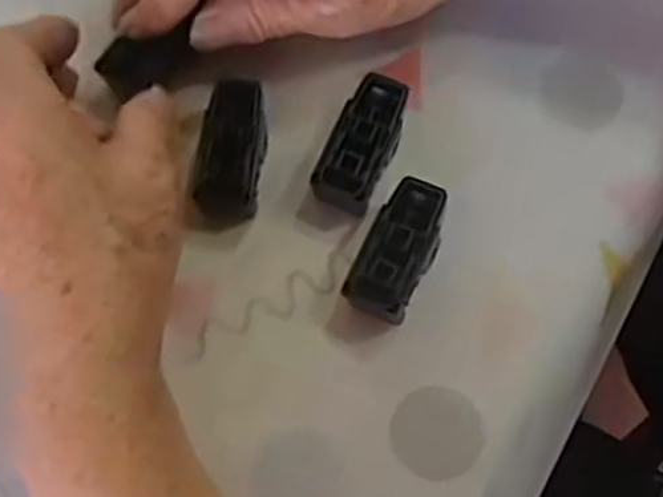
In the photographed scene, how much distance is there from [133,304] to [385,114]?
0.12 m

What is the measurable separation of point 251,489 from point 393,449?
2.00 inches

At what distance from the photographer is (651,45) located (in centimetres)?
33.7

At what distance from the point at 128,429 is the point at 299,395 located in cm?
7.8

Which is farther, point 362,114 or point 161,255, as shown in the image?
point 362,114

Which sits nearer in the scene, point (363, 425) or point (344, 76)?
point (363, 425)

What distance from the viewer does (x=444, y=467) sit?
0.961 ft

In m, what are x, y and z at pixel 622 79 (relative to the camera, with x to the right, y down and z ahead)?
(0.117, -0.068, 0.337)

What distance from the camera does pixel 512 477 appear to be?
0.30 metres

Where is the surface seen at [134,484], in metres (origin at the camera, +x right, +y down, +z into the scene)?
(-0.054, 0.065, 0.236)

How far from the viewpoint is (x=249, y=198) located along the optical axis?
0.32 meters

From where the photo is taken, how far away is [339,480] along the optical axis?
293 millimetres

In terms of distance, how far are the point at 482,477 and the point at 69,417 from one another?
140 mm

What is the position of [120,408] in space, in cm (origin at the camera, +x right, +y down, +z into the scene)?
(-6.0, 4.6, 24.4)

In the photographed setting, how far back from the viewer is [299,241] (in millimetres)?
324

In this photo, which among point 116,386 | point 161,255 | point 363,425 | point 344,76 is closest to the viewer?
point 116,386

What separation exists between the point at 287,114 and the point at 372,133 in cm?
4.3

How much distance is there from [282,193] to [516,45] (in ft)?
0.36

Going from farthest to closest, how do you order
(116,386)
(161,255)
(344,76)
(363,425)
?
(344,76), (363,425), (161,255), (116,386)

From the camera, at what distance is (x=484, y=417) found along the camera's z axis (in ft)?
0.98

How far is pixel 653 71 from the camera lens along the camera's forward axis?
1.103ft

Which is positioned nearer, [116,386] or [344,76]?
[116,386]

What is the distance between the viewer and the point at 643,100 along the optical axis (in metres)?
0.34
